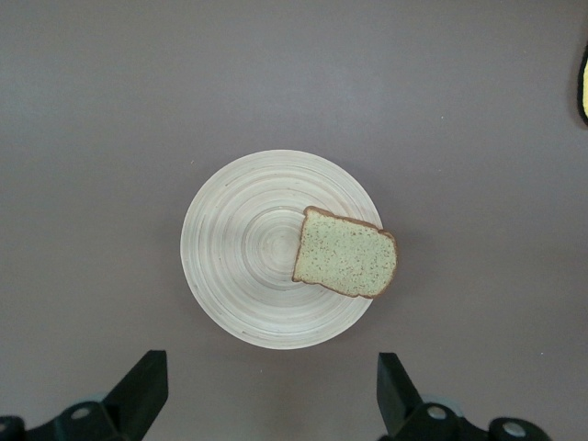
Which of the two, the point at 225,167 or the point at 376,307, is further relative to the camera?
the point at 376,307

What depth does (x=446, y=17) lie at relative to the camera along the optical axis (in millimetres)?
484

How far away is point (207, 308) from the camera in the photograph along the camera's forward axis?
21.49 inches

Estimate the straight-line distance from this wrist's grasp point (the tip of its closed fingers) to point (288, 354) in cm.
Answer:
45.3

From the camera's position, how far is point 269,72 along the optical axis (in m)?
0.508

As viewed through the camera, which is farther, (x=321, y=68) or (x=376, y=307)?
(x=376, y=307)

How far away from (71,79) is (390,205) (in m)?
0.508

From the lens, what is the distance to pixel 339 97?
0.511 metres

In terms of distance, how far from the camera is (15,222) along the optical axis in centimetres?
56.3

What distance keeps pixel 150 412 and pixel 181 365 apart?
51.8cm

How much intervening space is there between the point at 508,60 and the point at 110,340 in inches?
29.48

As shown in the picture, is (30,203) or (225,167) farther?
(30,203)

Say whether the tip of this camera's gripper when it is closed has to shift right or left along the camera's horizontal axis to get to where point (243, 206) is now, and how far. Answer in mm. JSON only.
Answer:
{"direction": "left", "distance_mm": 69}

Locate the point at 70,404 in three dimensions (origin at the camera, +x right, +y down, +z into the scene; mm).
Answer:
(-398, 316, 619)

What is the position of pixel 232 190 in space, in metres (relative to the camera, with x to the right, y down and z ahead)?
(-0.093, -0.049, 0.519)

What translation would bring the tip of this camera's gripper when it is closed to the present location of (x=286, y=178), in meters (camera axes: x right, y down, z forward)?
(-0.005, -0.128, 0.350)

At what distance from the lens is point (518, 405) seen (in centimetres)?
58.7

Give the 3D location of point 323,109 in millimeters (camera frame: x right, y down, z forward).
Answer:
(39, -166, 516)

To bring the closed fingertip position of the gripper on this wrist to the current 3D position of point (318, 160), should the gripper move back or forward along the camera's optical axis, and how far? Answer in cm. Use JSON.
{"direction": "forward", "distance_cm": 33.0}

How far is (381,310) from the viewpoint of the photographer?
0.569 m

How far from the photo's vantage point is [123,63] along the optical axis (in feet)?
1.682

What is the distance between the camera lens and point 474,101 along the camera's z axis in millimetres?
503

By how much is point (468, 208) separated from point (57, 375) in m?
0.733

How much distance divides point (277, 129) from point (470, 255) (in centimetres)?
35.1

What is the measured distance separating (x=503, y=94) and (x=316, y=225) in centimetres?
32.4
